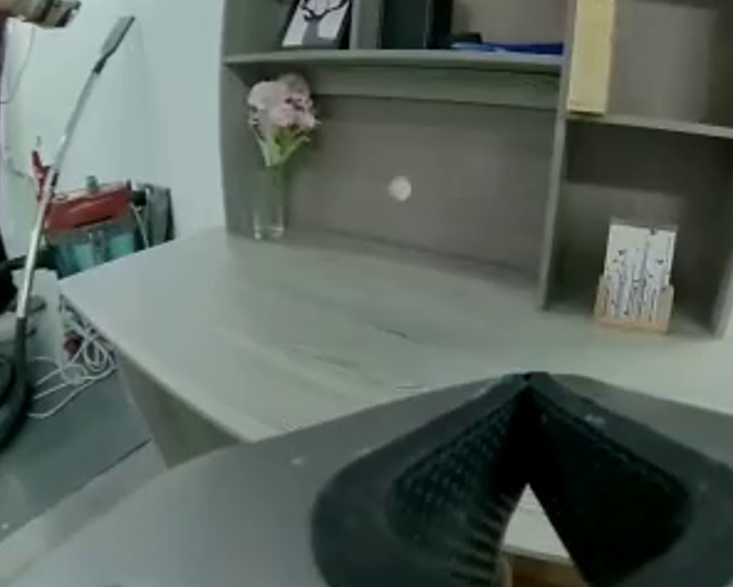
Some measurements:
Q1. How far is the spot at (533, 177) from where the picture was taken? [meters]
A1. 0.524

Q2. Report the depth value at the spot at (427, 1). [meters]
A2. 0.431

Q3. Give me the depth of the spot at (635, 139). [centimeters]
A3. 40.9

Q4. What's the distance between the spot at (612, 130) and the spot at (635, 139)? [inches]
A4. 1.5

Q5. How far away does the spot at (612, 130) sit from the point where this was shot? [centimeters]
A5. 42.2

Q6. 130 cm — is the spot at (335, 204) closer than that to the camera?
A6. Yes

